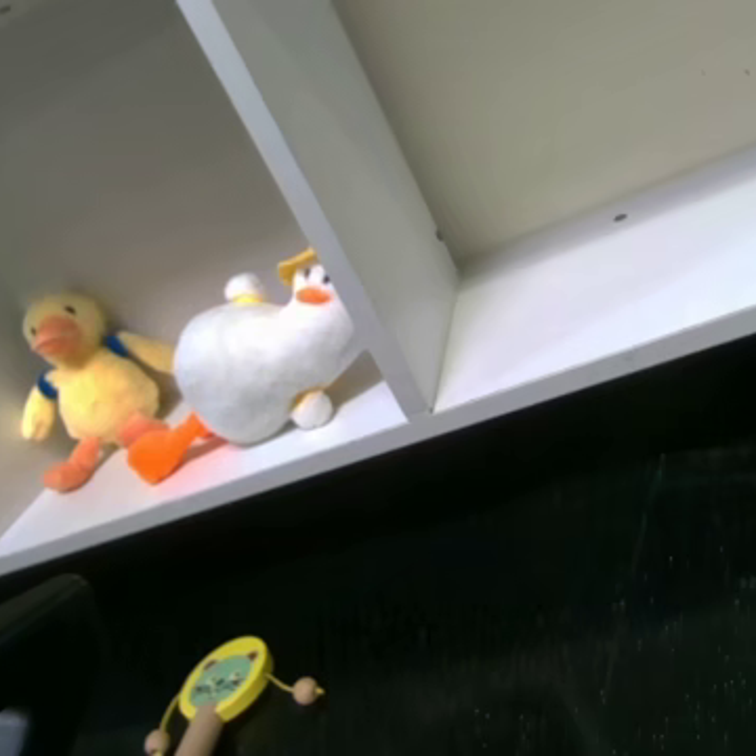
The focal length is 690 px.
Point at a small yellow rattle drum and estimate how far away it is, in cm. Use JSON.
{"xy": [227, 681], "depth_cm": 34.7}
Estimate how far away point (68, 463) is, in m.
0.461
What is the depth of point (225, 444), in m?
0.399
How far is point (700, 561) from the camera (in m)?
0.296
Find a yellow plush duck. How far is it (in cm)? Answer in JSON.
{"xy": [97, 389], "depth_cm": 46.2}
